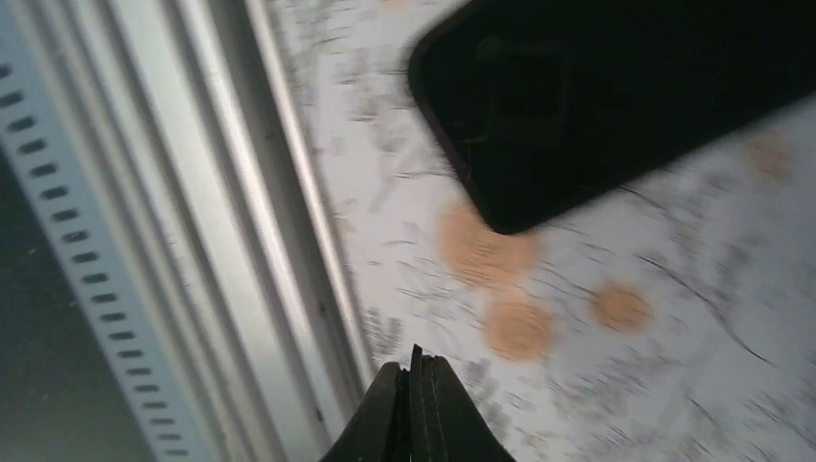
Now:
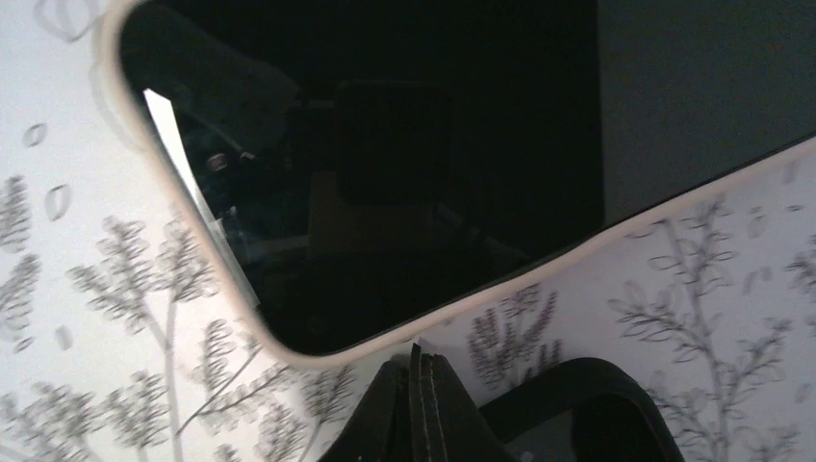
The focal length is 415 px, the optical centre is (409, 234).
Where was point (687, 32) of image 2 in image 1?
out of view
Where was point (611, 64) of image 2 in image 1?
out of view
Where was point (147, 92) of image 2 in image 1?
out of view
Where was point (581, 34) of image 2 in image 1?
out of view
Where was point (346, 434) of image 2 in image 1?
on the gripper
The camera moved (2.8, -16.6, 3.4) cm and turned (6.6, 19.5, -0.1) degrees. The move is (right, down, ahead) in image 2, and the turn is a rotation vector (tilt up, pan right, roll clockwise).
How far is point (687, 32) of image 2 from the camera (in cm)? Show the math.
In image 1: out of view, so can't triangulate
Depth ≈ 7.6 cm
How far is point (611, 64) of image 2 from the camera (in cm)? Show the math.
In image 1: out of view, so can't triangulate
Depth ≈ 7.6 cm
